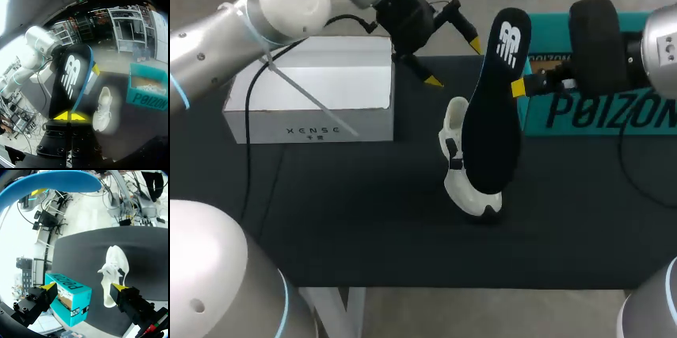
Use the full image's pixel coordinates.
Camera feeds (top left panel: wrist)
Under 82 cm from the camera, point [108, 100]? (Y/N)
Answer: Y
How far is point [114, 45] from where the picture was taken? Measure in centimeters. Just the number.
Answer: 323.7
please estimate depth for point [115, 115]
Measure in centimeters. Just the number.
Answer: 43.4
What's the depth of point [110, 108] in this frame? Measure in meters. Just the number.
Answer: 0.481
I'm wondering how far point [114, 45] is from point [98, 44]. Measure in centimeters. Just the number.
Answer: 106.8
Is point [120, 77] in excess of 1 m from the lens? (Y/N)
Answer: N
